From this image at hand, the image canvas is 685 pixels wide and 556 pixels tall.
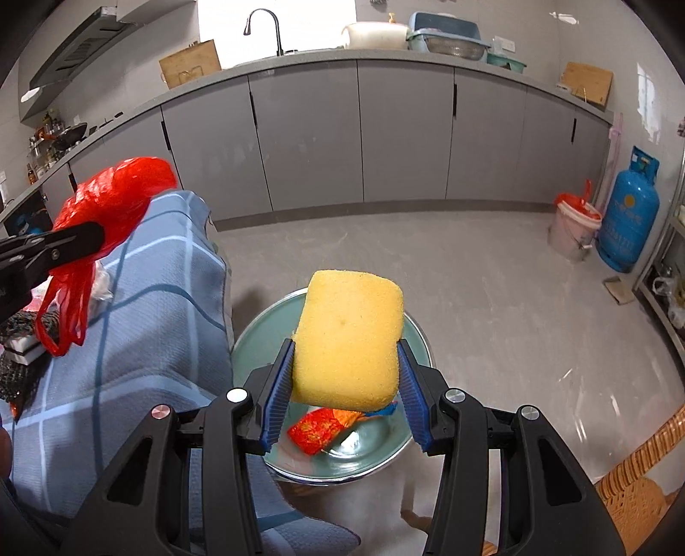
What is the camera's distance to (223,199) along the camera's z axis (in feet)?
3.614

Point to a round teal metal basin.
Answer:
[411, 338]

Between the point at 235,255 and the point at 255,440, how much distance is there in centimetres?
113.1

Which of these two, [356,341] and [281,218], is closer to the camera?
[356,341]

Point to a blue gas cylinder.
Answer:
(627, 218)

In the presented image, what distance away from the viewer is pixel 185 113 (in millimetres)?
793

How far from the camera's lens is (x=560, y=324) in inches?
26.85

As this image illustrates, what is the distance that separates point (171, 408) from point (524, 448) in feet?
0.343

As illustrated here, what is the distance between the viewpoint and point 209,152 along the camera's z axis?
3.085ft

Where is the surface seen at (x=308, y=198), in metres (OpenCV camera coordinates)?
(-0.153, -0.375, 1.145)

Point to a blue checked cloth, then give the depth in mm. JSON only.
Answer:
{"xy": [141, 308], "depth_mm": 183}

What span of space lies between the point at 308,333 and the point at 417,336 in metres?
0.172

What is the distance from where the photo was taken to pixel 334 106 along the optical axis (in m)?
0.865

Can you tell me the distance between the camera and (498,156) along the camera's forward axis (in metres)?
1.001

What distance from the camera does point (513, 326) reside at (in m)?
0.713

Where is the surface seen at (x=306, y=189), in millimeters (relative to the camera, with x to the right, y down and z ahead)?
(-161, -406, 1113)

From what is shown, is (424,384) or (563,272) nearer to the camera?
(424,384)

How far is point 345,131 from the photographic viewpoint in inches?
37.08

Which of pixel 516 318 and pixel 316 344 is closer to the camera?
pixel 316 344

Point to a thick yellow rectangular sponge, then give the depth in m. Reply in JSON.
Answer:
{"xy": [349, 340], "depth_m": 0.114}

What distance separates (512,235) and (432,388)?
4.232 ft
